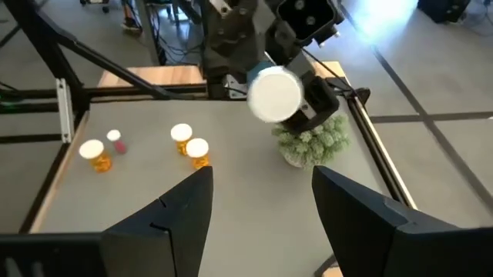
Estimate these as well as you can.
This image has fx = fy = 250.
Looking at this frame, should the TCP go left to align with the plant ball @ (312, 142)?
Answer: No
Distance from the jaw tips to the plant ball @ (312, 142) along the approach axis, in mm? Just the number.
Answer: 349
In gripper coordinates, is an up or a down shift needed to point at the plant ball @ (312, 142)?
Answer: down
